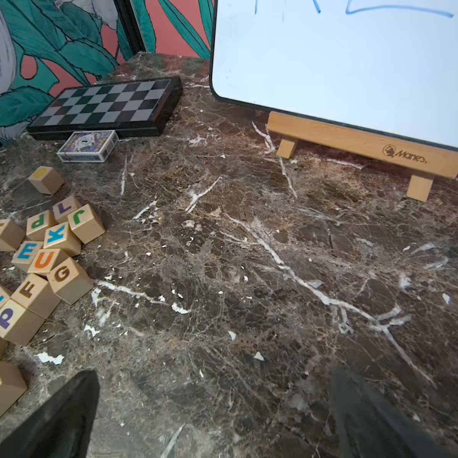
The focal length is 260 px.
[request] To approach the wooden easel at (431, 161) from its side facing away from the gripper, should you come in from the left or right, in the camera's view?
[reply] right
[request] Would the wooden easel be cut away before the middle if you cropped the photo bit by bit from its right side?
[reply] yes
